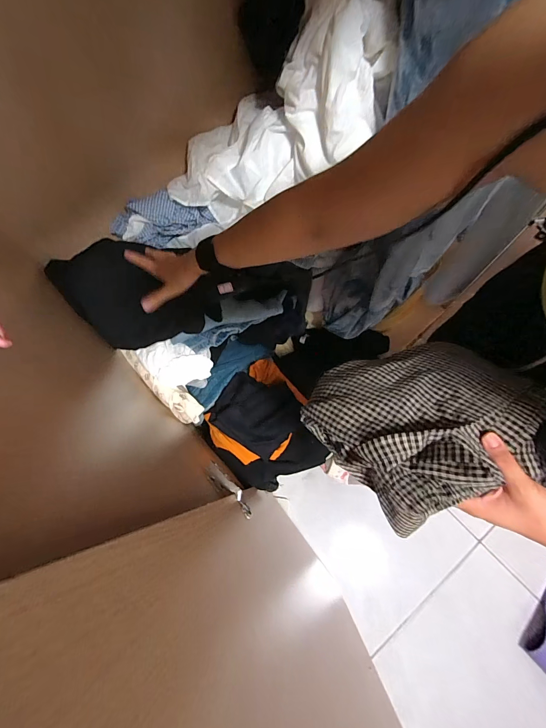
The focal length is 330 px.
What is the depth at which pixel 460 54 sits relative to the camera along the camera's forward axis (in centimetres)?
21.9

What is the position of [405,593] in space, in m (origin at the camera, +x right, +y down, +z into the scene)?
(0.432, 0.758, 1.112)

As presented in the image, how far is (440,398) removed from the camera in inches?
14.60

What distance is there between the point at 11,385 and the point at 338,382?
1.718 feet

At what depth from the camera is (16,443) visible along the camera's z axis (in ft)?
1.54

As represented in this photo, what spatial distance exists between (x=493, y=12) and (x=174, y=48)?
0.48 metres

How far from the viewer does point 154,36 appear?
0.53 m

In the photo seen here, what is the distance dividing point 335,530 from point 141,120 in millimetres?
1283

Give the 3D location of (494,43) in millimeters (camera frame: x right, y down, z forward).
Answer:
(124, -181, 197)

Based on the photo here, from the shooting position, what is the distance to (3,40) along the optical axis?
48.4cm

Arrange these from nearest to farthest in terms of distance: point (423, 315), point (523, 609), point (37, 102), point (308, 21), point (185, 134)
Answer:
point (308, 21)
point (37, 102)
point (185, 134)
point (423, 315)
point (523, 609)

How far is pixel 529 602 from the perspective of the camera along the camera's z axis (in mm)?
1061

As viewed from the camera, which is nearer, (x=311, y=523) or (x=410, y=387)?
(x=410, y=387)

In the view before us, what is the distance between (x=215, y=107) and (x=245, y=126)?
0.302 feet

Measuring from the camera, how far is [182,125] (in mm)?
677

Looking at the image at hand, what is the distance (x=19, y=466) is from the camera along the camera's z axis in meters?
0.46

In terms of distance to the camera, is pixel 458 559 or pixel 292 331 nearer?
pixel 292 331

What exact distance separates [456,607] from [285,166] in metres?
1.40

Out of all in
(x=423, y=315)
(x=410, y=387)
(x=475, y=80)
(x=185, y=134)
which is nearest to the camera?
(x=475, y=80)

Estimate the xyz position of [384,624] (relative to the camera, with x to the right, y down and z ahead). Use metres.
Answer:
(0.343, 0.822, 1.054)

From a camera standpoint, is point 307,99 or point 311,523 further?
point 311,523

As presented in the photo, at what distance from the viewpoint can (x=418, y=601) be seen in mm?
1105

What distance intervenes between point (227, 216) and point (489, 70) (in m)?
0.55
